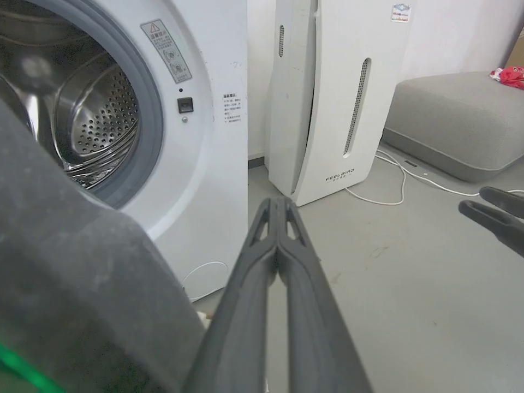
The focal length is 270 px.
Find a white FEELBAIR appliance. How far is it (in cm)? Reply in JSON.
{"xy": [340, 37], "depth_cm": 65.5}
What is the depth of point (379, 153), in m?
1.361
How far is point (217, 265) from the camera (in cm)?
59.4
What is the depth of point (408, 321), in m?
0.647
